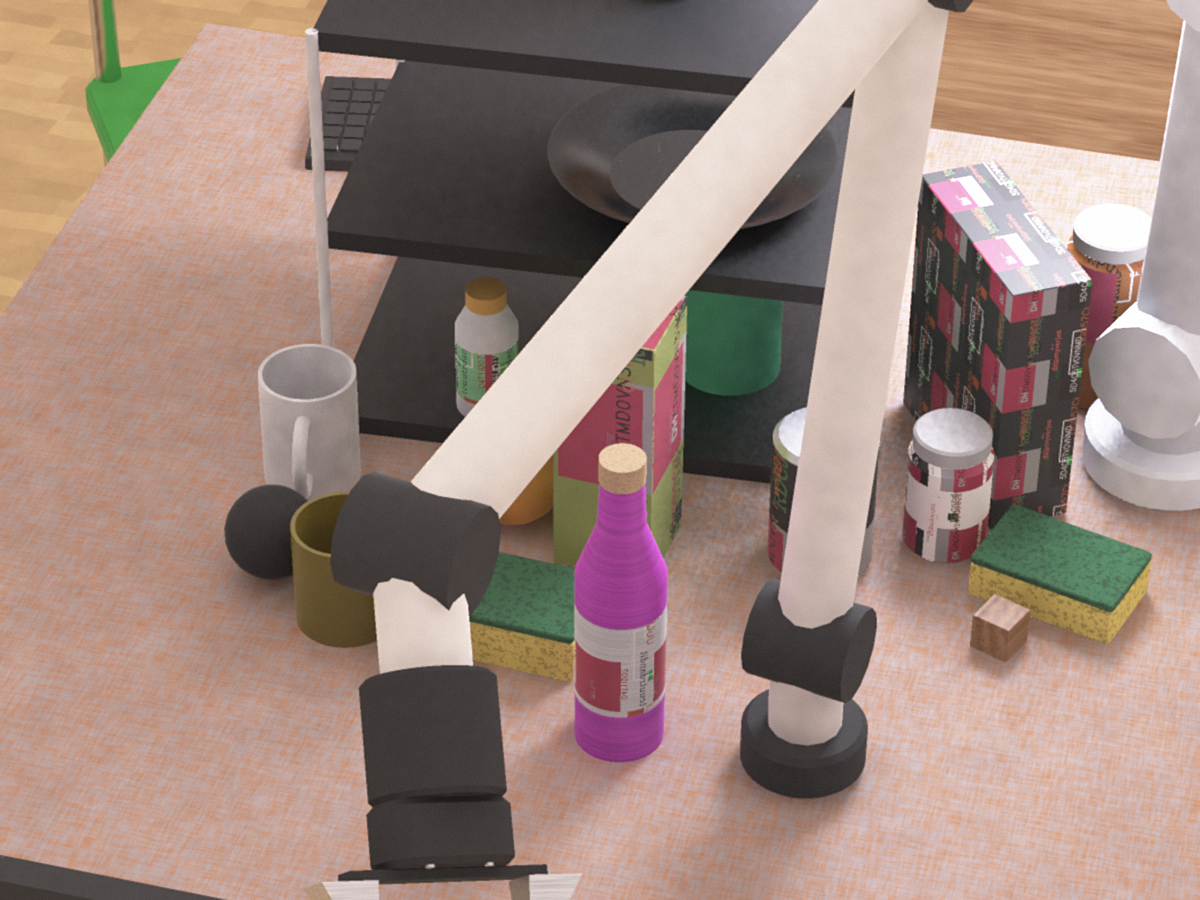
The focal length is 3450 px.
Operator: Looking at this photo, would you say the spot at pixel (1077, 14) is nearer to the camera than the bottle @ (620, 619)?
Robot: Nope
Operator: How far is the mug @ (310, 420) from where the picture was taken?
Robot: 2.45 m
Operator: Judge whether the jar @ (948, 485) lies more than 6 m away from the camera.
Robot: Nope
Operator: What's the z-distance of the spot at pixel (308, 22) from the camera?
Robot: 4.71 m
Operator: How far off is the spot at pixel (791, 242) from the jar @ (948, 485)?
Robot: 0.21 m
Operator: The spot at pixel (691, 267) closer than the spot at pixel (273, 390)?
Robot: Yep
